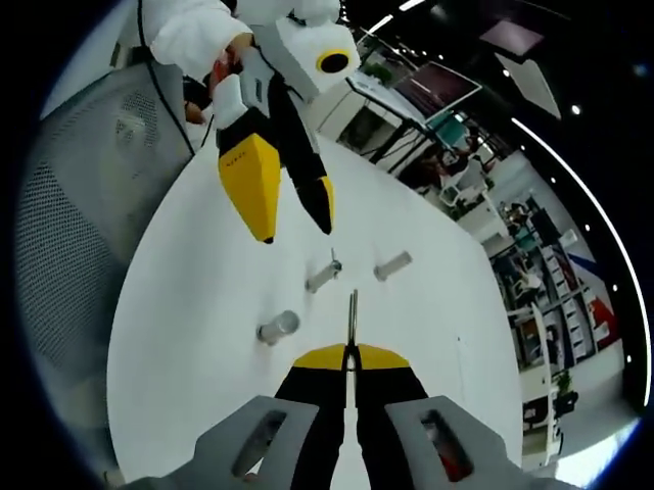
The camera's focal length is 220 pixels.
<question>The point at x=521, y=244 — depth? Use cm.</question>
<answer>Roughly 293.2 centimeters</answer>
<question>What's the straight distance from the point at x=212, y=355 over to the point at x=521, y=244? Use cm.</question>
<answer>Roughly 440.5 centimeters</answer>
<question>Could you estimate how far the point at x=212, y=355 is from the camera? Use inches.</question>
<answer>Roughly 6.4 inches</answer>
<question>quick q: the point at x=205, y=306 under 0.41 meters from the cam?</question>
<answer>Yes</answer>
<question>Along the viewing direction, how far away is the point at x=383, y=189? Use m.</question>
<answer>Roughly 0.547 meters</answer>
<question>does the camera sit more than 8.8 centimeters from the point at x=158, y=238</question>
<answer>Yes</answer>
